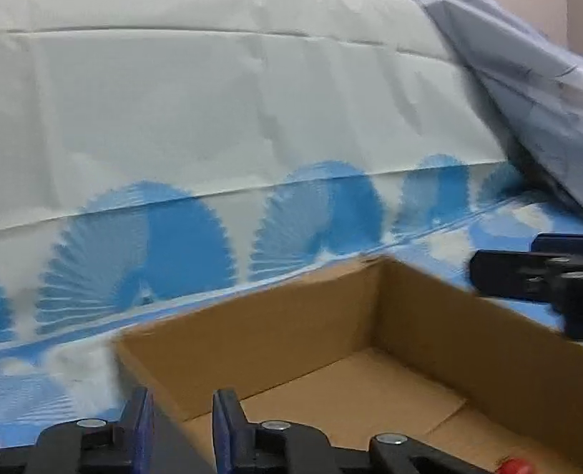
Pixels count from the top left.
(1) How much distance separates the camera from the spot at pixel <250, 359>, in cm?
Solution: 46.0 centimeters
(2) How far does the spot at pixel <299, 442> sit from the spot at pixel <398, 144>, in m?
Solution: 0.872 meters
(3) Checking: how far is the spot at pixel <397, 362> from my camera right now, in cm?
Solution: 53.0 centimeters
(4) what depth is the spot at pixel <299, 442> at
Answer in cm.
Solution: 9.9 centimeters
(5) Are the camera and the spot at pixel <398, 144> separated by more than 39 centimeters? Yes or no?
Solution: yes
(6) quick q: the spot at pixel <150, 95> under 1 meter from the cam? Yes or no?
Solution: yes
